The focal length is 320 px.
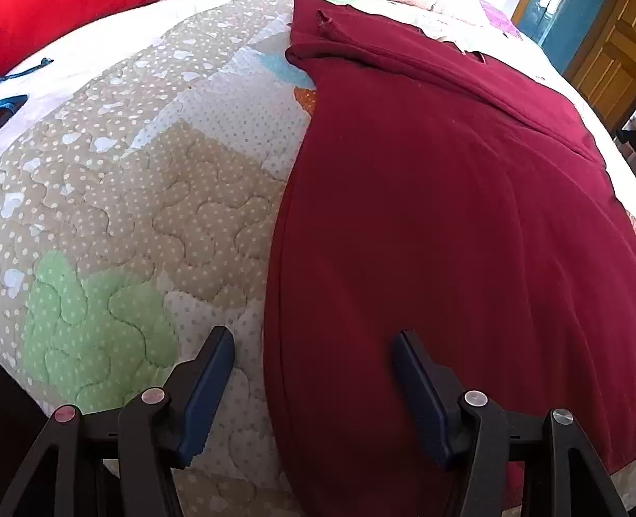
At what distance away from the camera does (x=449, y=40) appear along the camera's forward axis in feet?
1.255

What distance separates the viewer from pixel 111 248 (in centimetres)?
12.1

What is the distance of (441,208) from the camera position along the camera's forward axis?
157mm

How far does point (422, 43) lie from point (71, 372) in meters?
0.388

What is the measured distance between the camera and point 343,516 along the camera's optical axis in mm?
84

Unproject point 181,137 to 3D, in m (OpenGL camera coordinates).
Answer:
(-0.079, 0.071, -0.164)

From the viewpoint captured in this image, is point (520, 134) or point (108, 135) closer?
point (108, 135)

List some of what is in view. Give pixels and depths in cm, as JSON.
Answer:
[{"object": "maroon garment", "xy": [462, 231], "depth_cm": 15.1}, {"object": "patchwork quilt", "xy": [120, 210], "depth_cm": 13.1}]

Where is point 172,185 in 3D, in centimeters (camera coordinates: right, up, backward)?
(-7.3, 3.7, -14.6)

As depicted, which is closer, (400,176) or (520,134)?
(400,176)

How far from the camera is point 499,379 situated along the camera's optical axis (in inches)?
4.57

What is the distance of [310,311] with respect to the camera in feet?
0.390

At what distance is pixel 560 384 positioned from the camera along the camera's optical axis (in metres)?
0.116

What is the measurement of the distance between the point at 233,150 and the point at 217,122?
0.030 meters

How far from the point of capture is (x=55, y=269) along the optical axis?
0.107 metres

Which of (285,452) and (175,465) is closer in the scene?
(175,465)

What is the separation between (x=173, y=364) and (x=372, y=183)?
0.125 m

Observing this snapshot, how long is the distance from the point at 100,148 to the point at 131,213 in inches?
2.36
